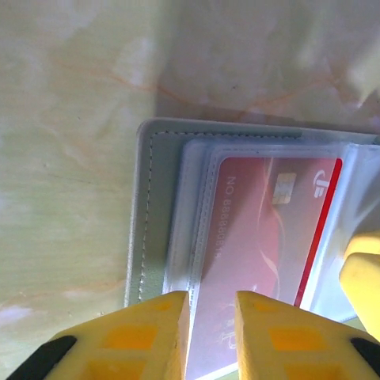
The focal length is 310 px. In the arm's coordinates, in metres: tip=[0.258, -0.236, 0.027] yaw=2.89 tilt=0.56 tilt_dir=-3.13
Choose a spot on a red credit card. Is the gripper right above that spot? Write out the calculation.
Red credit card: pixel (264, 230)
Where the gripper would land: (200, 274)
Offset right in the picture: about 0.025 m
Offset up in the picture: about 0.010 m
Picture right, in the arm's axes = (cos(yaw), sin(yaw)) = (cos(2.89), sin(2.89)) = (-0.969, 0.249)
Picture up, in the arm's axes = (-sin(yaw), cos(yaw)) = (-0.249, -0.969)
Move = offset right * picture right + offset up * picture up = 0.025 * (-0.969, 0.249) + 0.010 * (-0.249, -0.969) = (-0.027, -0.003) m
Goal = tip + move = (0.258, -0.236) + (-0.027, -0.003) = (0.231, -0.239) m
Distance to move = sqrt((-0.027)^2 + (-0.003)^2) = 0.027 m
Lined up (within 0.02 m)? 0.027 >= 0.02, so no
